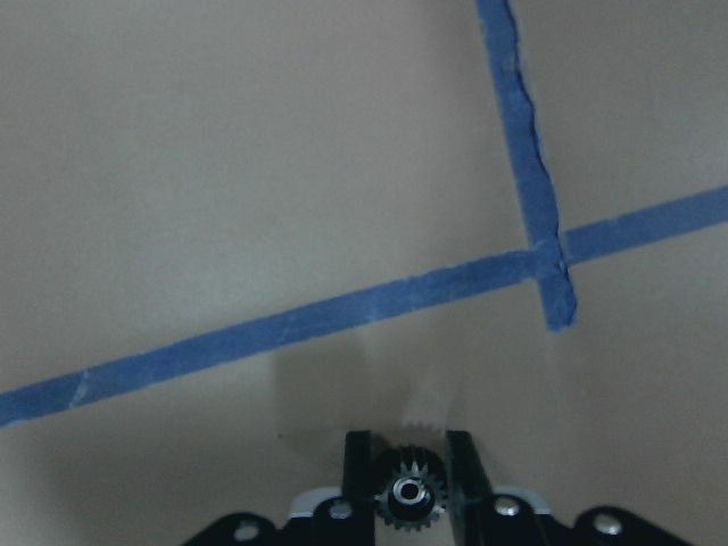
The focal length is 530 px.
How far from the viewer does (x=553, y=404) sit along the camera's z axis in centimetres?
15.6

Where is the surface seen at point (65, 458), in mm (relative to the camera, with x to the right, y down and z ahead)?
(-89, 55, 156)

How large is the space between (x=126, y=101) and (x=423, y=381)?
0.112 meters

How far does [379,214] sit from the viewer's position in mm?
146

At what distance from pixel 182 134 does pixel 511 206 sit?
9.1 centimetres

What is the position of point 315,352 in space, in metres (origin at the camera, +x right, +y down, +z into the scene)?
(-0.015, 0.022, 0.152)

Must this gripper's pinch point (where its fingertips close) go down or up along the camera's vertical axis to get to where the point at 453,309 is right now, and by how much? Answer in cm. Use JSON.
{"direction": "up", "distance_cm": 4.8}

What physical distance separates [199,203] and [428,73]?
71mm

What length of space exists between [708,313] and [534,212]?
0.198 ft

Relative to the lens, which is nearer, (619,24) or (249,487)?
(619,24)

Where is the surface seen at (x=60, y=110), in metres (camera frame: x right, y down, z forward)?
(-0.081, -0.044, 0.139)

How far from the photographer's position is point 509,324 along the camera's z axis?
152 millimetres

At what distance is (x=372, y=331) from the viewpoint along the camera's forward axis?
0.496 feet

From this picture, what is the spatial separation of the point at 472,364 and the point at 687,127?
88 millimetres

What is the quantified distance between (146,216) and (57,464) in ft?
0.262

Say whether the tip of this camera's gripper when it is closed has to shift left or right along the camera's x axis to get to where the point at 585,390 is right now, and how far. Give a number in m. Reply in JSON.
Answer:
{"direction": "right", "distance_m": 0.052}

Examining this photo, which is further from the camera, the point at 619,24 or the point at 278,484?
the point at 278,484

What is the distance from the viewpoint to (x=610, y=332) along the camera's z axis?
15.3 cm

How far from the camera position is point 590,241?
148 mm

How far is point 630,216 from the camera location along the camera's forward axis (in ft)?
0.483

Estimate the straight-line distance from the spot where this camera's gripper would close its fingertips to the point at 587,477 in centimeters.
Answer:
5.5

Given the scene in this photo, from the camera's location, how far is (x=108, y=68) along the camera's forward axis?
0.138 meters

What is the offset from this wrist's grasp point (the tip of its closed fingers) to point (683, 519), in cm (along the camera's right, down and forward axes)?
(8.6, 1.9, 0.3)

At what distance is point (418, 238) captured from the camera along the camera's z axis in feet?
0.482
